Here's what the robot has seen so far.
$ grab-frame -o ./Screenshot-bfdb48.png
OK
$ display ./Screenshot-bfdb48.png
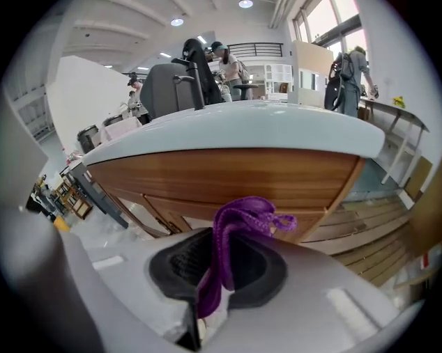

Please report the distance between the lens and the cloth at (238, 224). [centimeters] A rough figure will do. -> 10
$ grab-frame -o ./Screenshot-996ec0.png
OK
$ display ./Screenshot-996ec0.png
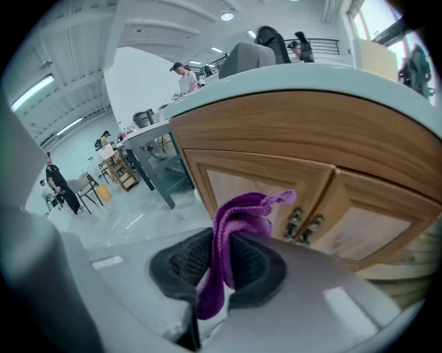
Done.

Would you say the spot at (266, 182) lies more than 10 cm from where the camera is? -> Yes.
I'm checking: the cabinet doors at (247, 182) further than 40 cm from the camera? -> No.
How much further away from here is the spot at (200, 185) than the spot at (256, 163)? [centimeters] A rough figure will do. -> 15
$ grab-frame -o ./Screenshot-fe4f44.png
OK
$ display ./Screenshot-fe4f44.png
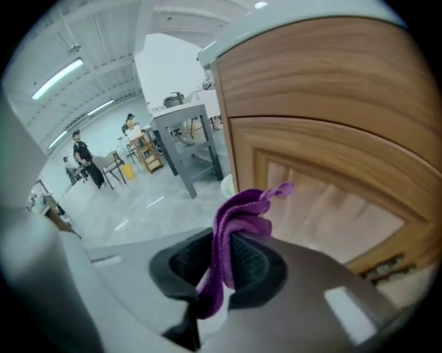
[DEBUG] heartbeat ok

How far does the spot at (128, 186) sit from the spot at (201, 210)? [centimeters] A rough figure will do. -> 170
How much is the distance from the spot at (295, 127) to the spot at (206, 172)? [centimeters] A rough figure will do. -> 97
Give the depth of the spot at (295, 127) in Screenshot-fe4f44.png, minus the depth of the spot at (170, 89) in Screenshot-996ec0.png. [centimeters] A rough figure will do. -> -273
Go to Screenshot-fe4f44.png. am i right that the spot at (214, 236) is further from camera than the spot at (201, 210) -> No.
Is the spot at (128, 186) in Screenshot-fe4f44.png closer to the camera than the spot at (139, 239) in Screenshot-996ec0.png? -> No.
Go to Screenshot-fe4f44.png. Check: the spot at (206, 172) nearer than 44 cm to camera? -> No.
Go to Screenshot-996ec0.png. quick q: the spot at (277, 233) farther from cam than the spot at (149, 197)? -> No.
